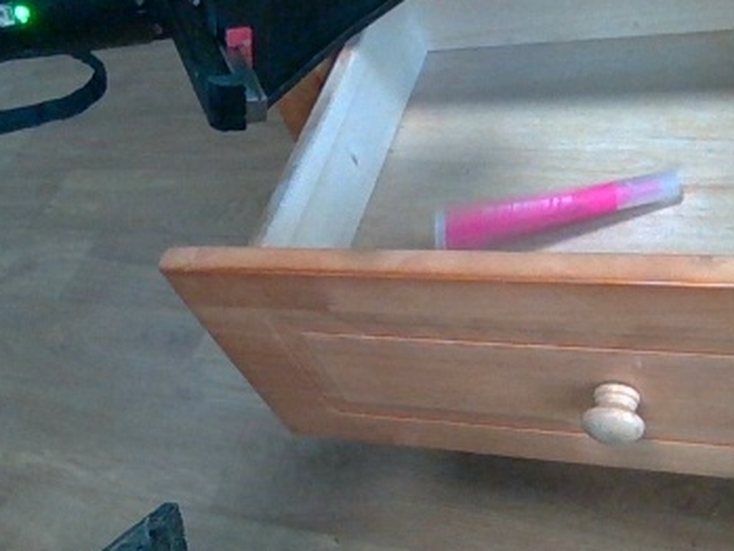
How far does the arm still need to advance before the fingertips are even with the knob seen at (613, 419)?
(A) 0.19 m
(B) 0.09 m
A

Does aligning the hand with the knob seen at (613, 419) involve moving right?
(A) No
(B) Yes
B

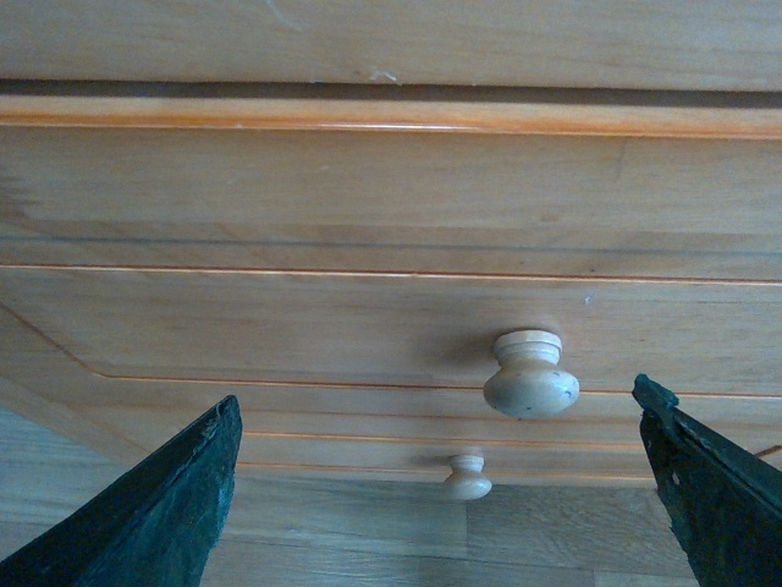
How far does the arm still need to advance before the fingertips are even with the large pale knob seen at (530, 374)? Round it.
0.02 m.

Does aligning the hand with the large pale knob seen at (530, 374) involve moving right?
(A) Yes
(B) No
A

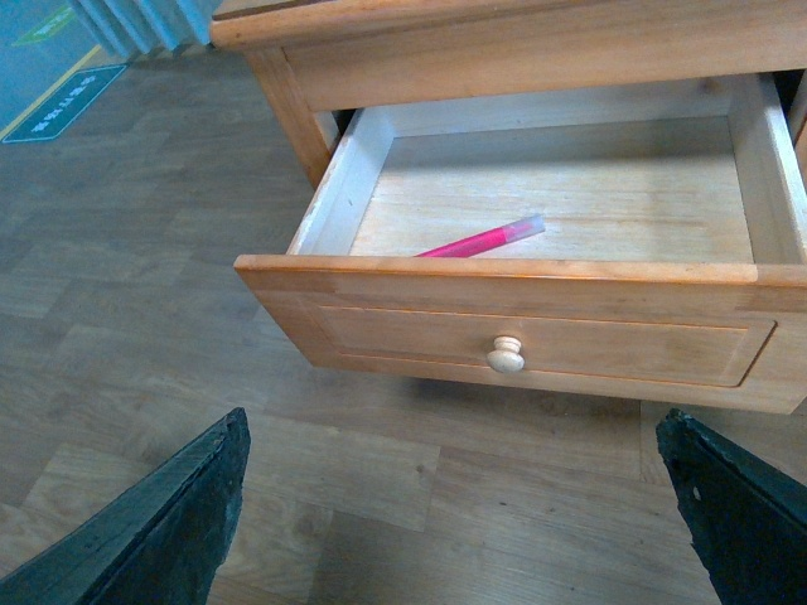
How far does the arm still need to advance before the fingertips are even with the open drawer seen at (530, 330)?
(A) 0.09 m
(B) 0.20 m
B

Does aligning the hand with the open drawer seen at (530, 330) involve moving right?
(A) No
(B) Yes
B

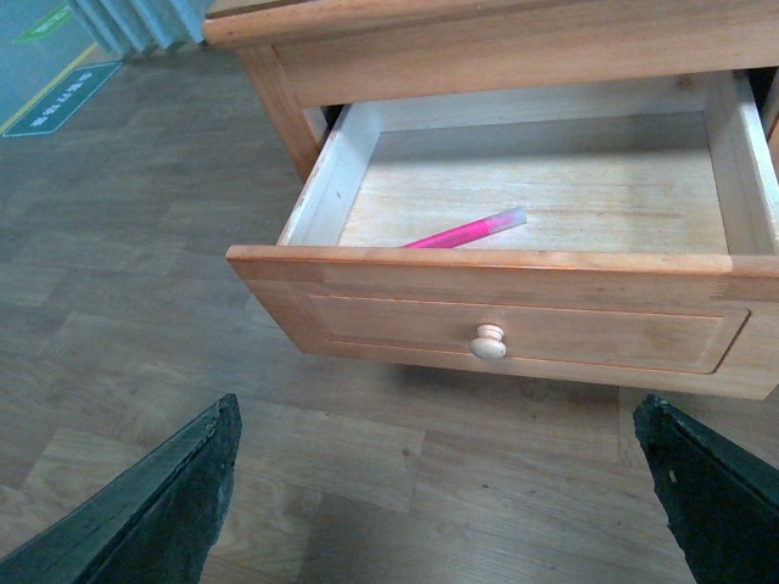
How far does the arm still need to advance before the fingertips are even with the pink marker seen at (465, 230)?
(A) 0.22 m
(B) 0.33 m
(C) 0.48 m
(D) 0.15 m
B

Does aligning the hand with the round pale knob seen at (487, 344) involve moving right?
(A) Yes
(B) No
A

